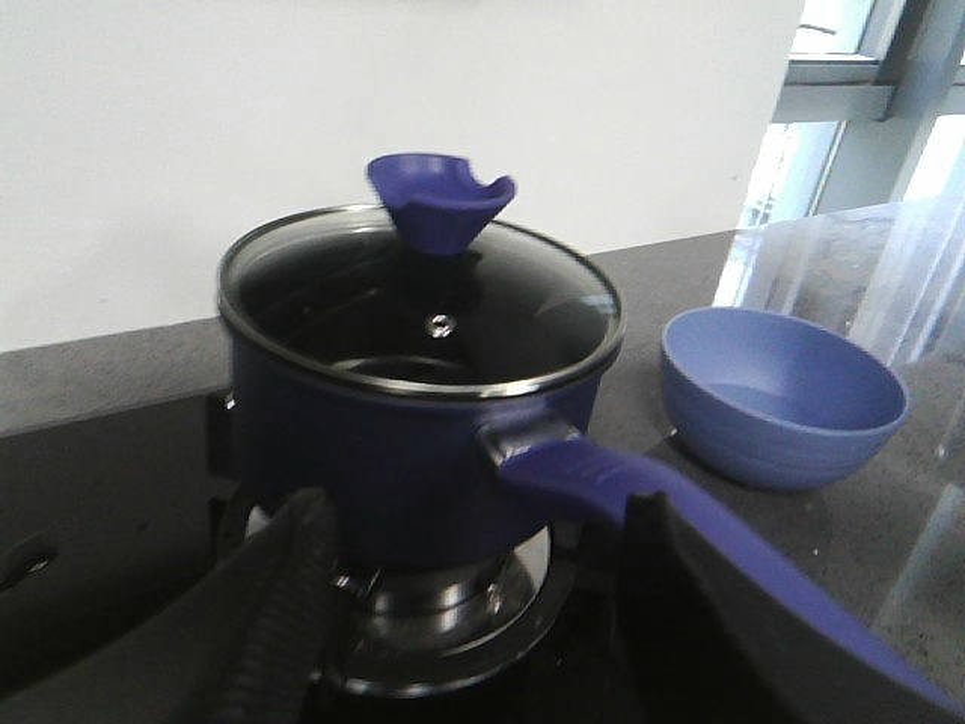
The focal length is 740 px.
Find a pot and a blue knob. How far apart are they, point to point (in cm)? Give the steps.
Pot: pixel (394, 469), depth ≈ 25.7 cm
Blue knob: pixel (441, 204), depth ≈ 27.4 cm
Gap across the image ≈ 9.6 cm
Depth gap = 27.4 - 25.7 = 1.7 cm
Straight-line distance = sqrt(gap across the image^2 + depth gap^2) = sqrt(9.6^2 + 1.7^2) = 9.7 cm
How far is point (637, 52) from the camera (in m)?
0.664
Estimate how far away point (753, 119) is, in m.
0.805
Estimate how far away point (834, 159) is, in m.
1.694
